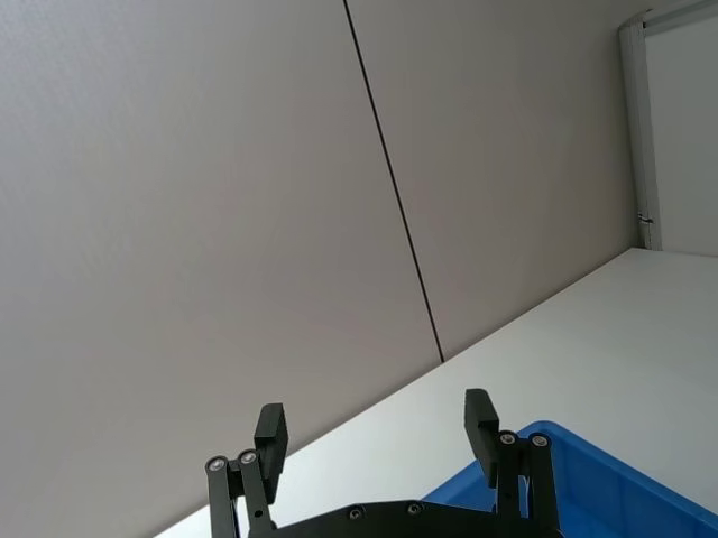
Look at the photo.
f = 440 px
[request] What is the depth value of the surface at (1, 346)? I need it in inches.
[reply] Close to 15 in.
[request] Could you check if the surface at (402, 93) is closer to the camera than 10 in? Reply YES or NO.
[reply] NO
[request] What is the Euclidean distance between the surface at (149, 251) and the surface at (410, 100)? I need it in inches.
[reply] Close to 13 in.
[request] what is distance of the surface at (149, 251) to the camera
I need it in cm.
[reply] That's 43 cm.
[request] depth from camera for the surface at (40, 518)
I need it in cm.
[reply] Looks like 41 cm.
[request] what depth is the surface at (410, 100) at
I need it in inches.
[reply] 21 in from the camera.
